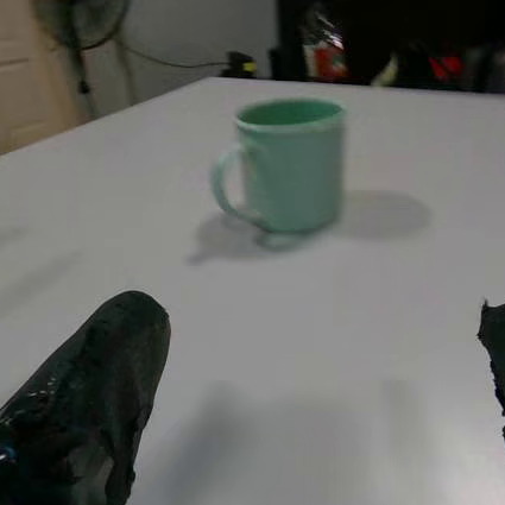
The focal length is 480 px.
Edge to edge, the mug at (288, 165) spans 0.089 m.
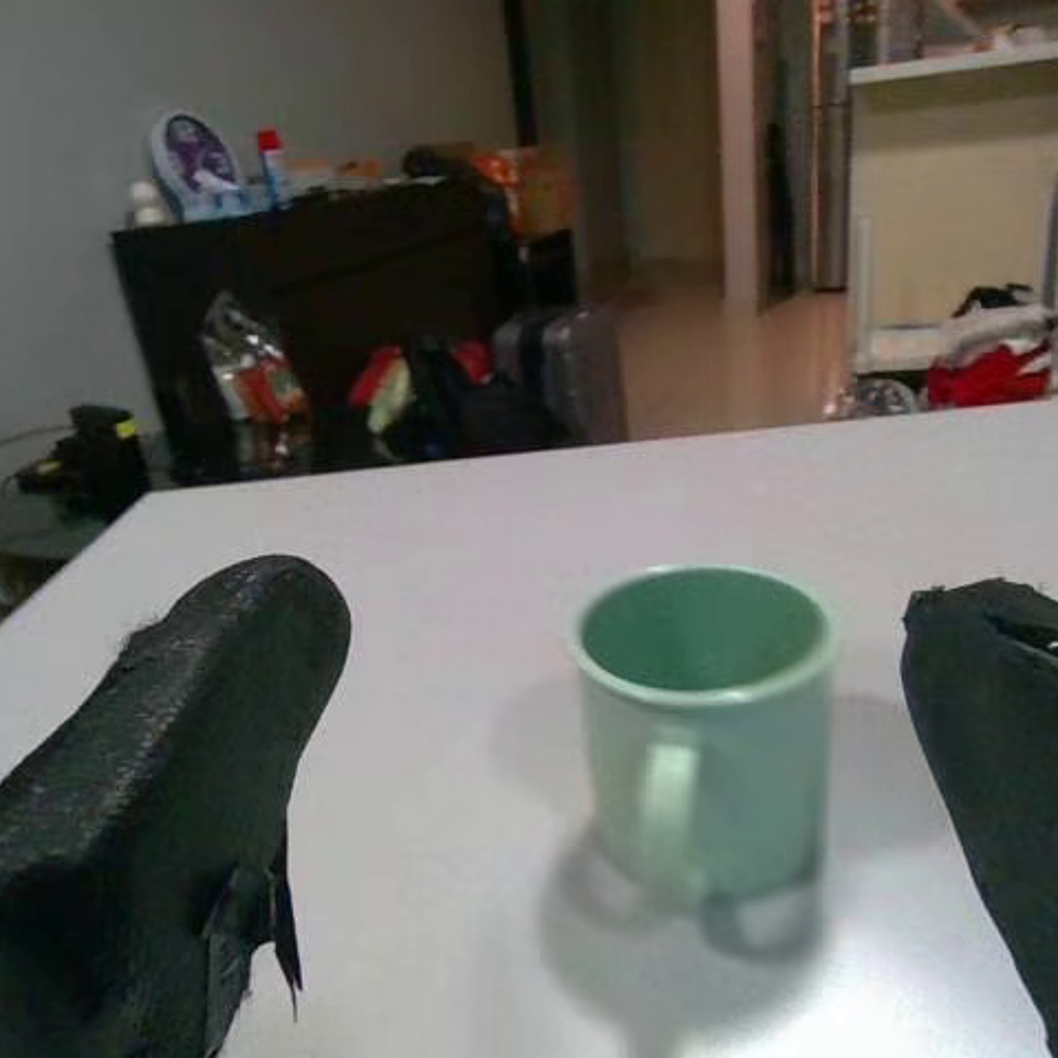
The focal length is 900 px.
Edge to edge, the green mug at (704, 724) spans 0.073 m.
